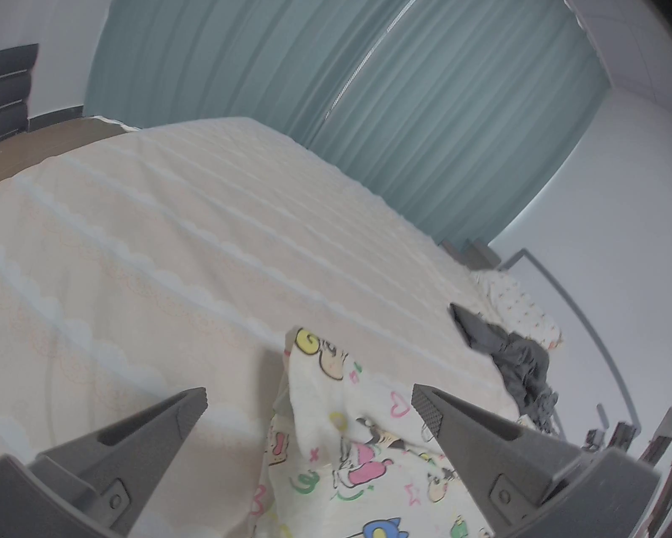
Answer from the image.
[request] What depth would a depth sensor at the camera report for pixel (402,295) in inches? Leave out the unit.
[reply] 16.6
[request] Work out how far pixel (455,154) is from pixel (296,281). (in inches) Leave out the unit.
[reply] 61.3
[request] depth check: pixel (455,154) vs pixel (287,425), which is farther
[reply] pixel (455,154)
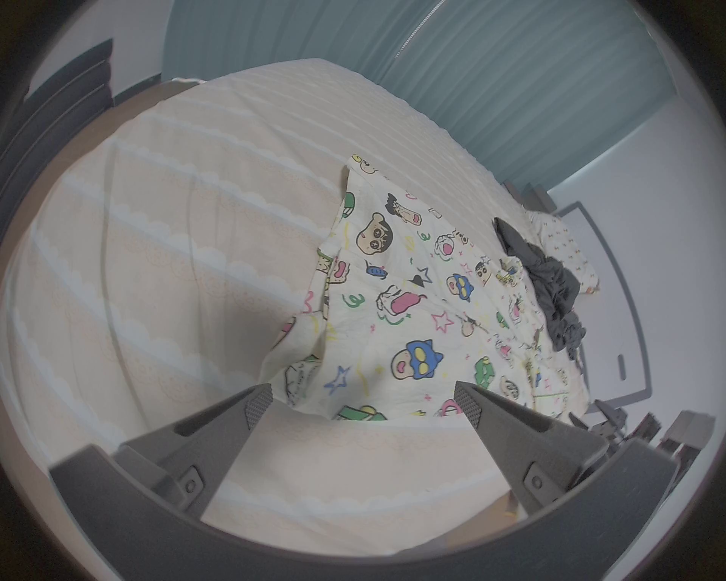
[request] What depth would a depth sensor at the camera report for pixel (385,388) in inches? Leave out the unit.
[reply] 6.1
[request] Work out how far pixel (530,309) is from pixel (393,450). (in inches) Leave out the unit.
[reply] 18.3
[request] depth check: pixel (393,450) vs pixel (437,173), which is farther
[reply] pixel (437,173)
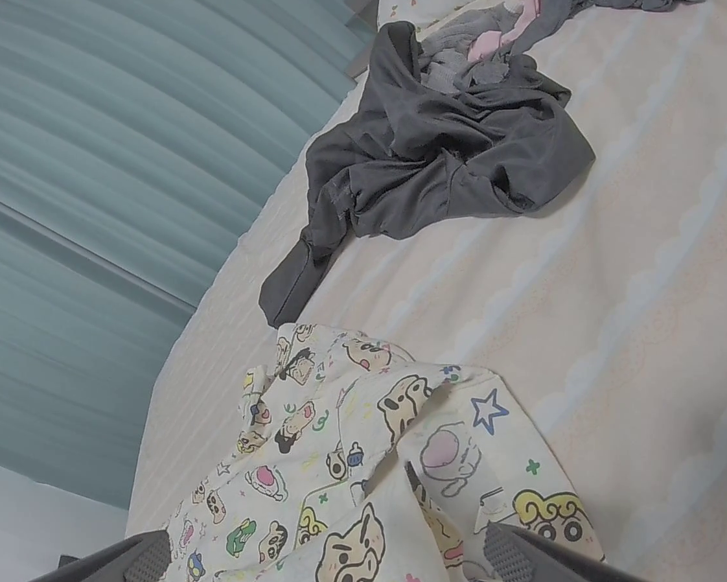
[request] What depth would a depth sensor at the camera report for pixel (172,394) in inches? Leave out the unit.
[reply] 34.5
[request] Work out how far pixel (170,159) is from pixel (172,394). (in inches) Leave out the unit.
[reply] 39.5
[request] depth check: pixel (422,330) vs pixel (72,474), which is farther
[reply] pixel (72,474)
